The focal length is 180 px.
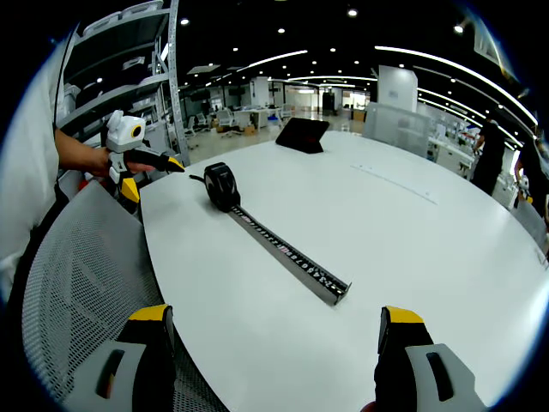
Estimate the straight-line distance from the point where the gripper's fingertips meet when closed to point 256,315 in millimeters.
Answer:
73

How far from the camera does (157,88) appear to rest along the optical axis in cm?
82.1

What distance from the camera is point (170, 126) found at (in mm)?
950

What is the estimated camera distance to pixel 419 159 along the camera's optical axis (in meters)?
0.646

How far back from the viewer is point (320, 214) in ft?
1.038

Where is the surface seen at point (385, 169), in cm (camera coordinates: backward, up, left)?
(-49.3, 15.8, -34.9)

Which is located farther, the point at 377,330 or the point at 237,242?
the point at 237,242

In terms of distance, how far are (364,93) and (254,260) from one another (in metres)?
6.103

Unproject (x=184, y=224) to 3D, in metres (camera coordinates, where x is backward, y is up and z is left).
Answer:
(-0.301, -0.010, 0.169)

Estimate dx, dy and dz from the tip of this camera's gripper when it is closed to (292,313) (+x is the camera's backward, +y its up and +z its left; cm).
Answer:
(-5.3, -4.1, -1.3)

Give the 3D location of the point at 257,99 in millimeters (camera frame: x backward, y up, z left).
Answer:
(-4564, 3540, 562)

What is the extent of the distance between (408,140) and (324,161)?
2.562ft

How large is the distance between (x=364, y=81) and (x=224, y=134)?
4.372 meters

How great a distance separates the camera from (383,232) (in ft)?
0.901

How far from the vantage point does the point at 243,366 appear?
0.430ft

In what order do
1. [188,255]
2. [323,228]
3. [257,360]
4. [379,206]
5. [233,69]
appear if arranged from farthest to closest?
1. [233,69]
2. [379,206]
3. [323,228]
4. [188,255]
5. [257,360]

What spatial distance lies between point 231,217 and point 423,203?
449mm

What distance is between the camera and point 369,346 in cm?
13.9

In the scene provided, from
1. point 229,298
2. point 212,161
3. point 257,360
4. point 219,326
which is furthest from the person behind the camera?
point 212,161

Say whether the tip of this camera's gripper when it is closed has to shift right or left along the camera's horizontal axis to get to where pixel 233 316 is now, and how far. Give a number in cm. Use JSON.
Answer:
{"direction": "left", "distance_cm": 5.1}

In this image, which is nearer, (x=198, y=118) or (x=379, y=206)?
(x=379, y=206)

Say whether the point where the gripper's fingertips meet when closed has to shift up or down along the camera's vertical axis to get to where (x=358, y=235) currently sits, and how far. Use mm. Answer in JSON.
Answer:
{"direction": "up", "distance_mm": 35}

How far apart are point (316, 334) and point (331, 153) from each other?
1.871ft

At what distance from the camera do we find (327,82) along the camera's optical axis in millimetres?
4469

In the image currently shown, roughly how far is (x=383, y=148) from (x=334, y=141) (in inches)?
10.04

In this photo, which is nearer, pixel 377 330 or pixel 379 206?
pixel 377 330

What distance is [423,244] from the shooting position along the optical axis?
0.245 meters
